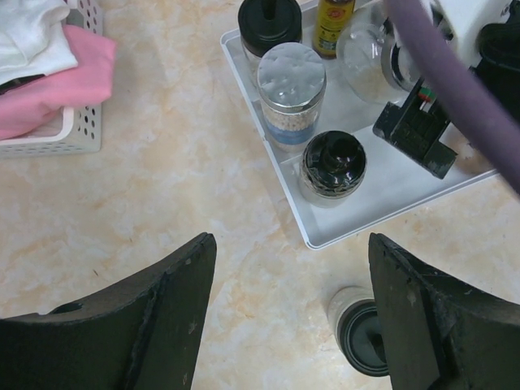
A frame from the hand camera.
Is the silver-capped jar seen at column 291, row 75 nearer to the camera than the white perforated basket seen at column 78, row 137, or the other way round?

silver-capped jar

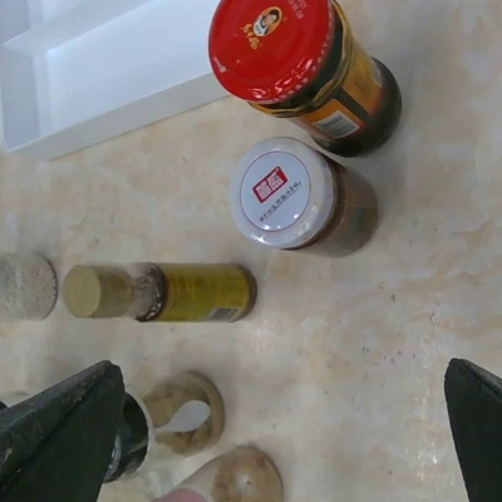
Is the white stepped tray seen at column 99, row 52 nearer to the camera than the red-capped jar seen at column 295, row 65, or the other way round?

red-capped jar

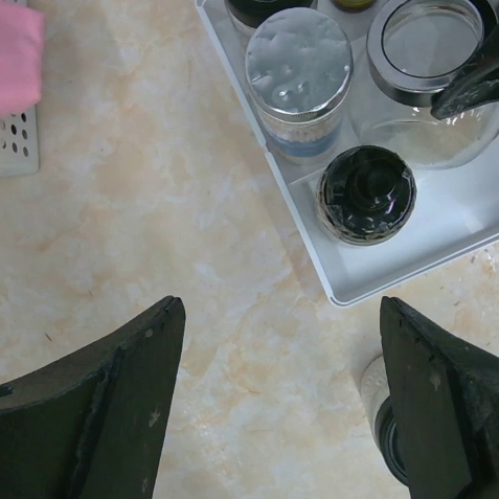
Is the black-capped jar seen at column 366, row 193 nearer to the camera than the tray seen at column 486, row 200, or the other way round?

black-capped jar

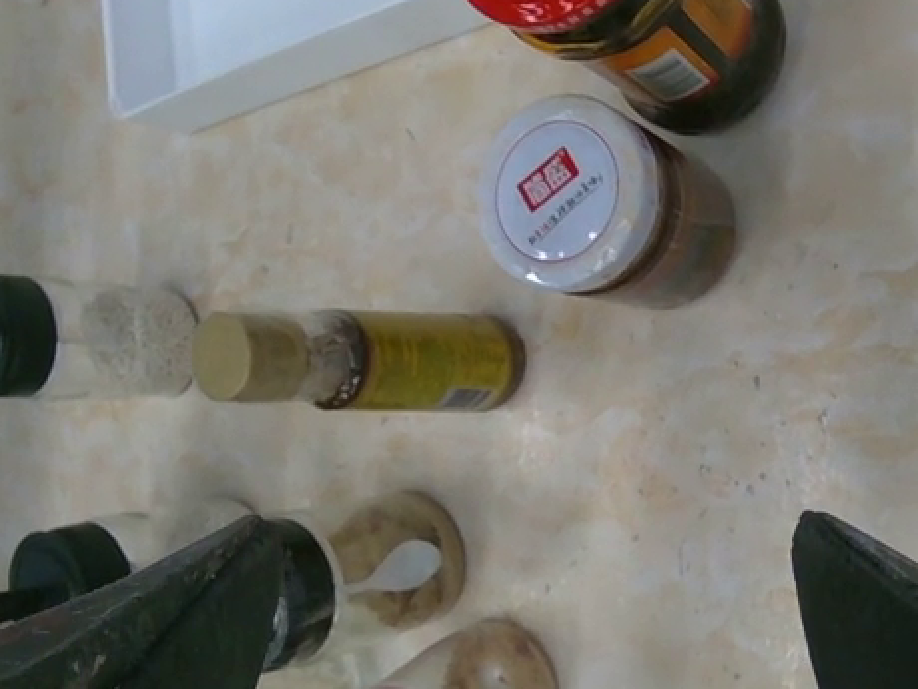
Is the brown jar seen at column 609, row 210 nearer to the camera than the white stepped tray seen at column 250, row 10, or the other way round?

brown jar

